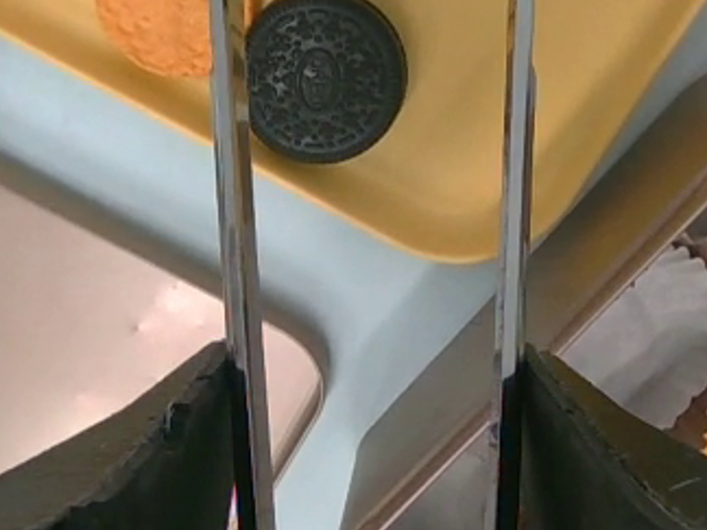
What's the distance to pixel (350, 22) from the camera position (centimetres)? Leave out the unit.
21.6
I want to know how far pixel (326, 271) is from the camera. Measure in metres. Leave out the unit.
0.260
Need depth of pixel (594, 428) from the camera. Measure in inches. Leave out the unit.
3.9
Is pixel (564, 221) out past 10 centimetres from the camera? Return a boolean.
true
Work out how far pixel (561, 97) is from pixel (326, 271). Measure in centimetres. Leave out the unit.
8.6
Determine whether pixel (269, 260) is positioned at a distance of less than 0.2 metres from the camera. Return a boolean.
false
